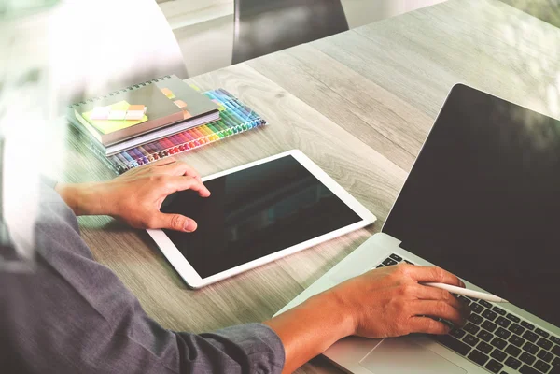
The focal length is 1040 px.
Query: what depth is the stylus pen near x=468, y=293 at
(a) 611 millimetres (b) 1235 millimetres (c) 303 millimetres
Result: b
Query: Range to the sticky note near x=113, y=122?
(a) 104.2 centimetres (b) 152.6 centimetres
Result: b
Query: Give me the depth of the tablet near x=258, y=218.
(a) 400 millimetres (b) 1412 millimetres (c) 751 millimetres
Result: b
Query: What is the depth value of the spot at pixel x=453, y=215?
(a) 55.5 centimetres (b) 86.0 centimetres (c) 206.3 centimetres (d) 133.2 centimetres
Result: d
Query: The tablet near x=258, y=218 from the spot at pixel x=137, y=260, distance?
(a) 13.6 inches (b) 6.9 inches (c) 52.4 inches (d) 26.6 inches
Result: b
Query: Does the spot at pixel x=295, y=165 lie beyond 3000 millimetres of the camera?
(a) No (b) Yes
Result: a
